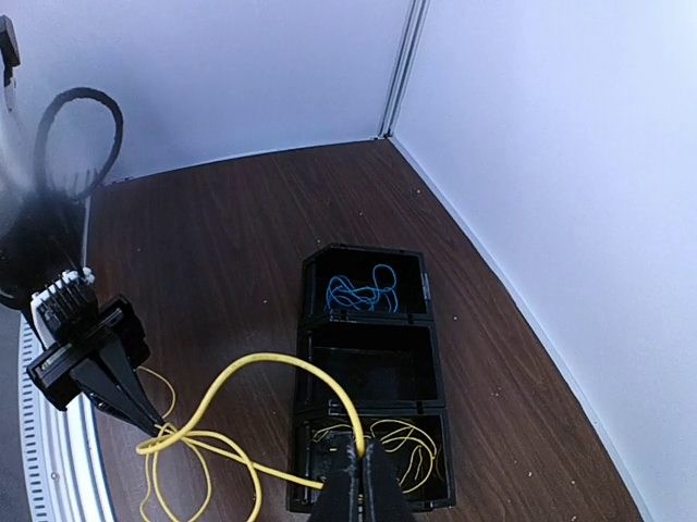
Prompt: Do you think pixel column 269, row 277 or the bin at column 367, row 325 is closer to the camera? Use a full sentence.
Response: Of pixel column 269, row 277 and the bin at column 367, row 325, nearest the camera position is the bin at column 367, row 325.

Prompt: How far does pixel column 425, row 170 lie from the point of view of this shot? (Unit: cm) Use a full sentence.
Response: In camera coordinates, pixel column 425, row 170 has a depth of 84.2 cm.

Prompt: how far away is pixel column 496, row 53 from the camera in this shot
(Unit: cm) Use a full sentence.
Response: The z-distance from the camera to pixel column 496, row 53 is 56.2 cm.

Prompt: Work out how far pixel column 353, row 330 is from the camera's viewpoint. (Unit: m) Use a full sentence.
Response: From the viewpoint of this photo, pixel column 353, row 330 is 0.475 m away.

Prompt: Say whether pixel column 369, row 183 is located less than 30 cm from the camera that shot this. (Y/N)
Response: N

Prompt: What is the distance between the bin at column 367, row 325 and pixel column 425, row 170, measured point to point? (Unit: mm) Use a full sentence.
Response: The direct distance between the bin at column 367, row 325 and pixel column 425, row 170 works out to 497 mm.

